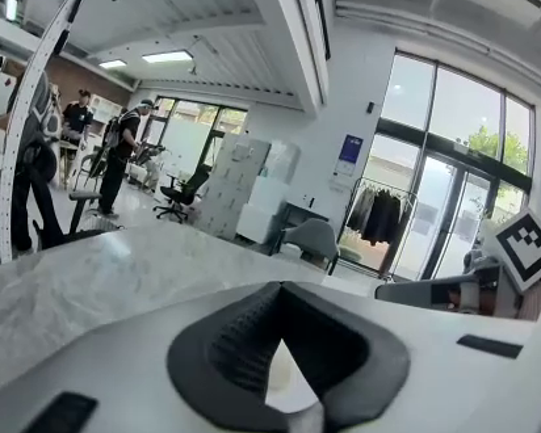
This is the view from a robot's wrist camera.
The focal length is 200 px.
Input: Pick the farther one: the point at (x=146, y=32) or the point at (x=191, y=117).
Output: The point at (x=191, y=117).
Input: Pick the farther one: the point at (x=403, y=205) or the point at (x=177, y=29).
Output: The point at (x=403, y=205).
Input: Pick the farther one: the point at (x=187, y=285) or the point at (x=194, y=89).
Output: The point at (x=194, y=89).
Input: Along the viewing direction, how far away is the point at (x=380, y=49)? Round it.
Output: About 2.7 m.
